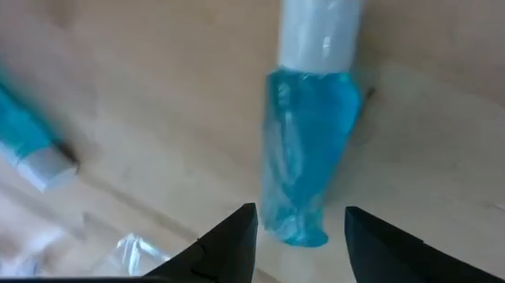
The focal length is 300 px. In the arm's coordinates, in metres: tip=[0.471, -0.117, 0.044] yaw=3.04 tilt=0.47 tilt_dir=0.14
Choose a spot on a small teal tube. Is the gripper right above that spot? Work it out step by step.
Small teal tube: pixel (304, 155)
Going straight down, the gripper lands at: (301, 217)
Offset right in the picture ≈ 0.001 m
Offset up in the picture ≈ 0.026 m
Picture right, in the arm's axes = (cos(yaw), sin(yaw)) = (cos(3.04), sin(3.04)) = (-0.995, 0.101)
Picture up, in the arm's axes = (-sin(yaw), cos(yaw)) = (-0.101, -0.995)
Move = offset right × picture right + offset up × picture up = 0.001 × (-0.995, 0.101) + 0.026 × (-0.101, -0.995) = (-0.004, -0.026) m
New position = tip + move = (0.471, -0.117) + (-0.004, -0.026) = (0.467, -0.143) m
Distance to move = √((-0.004)² + (-0.026)²) = 0.026 m
Lined up (within 0.02 m)? 0.026 ≥ 0.02, so no
